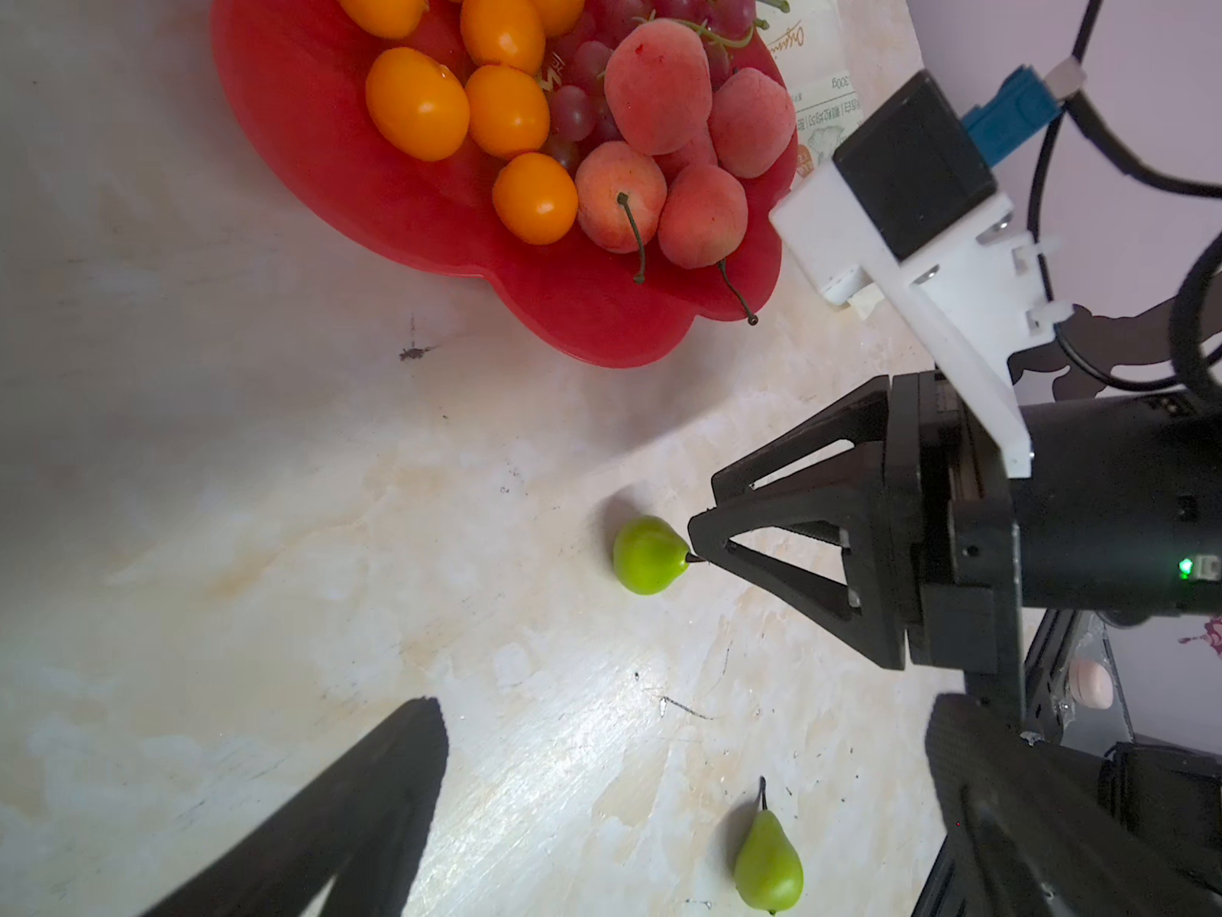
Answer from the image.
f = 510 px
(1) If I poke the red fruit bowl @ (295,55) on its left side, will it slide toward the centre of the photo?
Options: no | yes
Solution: yes
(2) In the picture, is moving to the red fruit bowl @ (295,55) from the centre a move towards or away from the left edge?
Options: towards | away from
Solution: towards
